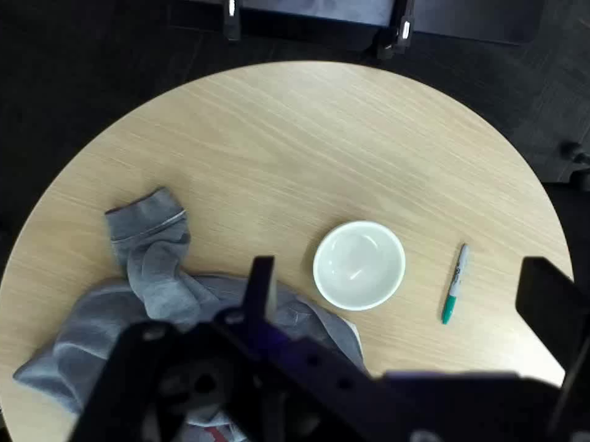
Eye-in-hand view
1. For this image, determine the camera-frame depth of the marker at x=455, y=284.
697mm
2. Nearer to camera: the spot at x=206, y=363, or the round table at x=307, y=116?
The spot at x=206, y=363
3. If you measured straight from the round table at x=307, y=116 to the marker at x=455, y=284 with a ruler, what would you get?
346mm
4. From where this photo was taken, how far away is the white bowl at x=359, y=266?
673mm
